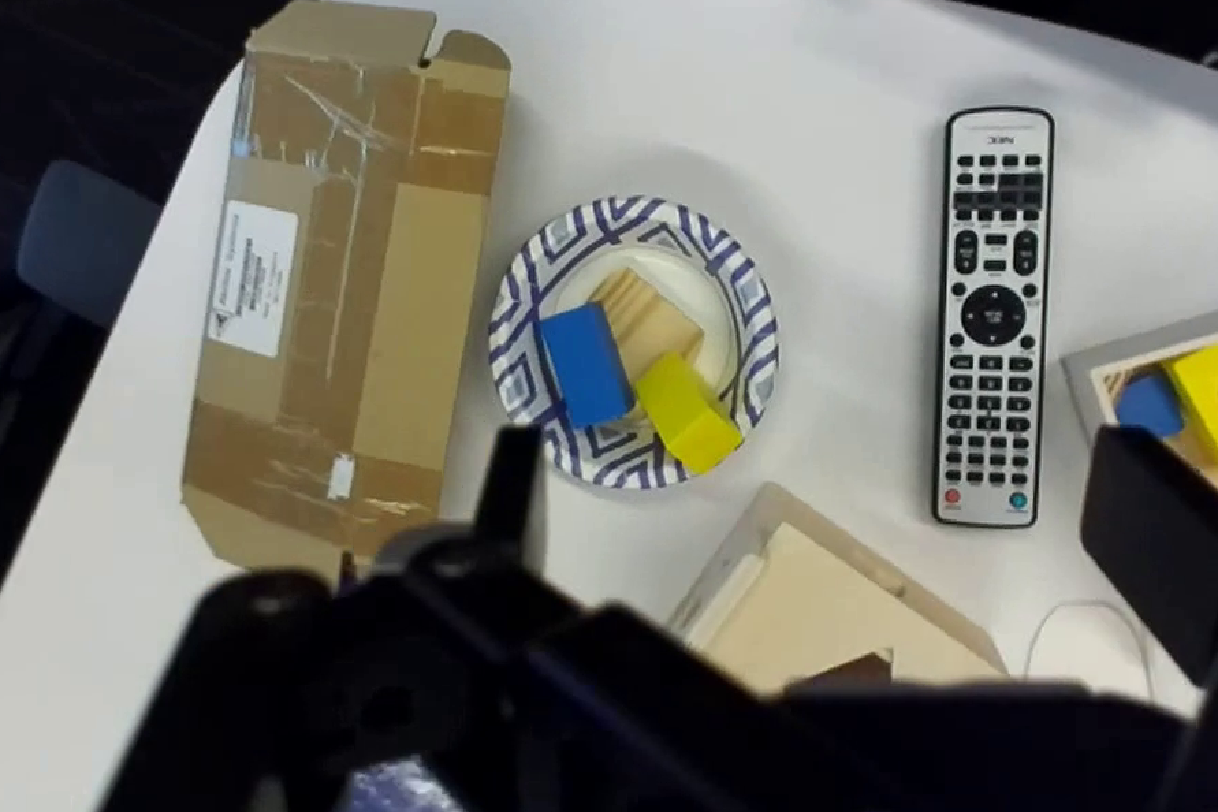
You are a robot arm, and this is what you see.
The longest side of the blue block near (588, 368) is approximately 0.060 metres.
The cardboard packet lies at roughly 0.493 metres from the camera.
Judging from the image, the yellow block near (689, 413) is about 0.063 metres long.
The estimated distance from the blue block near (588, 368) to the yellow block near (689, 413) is 0.059 metres.
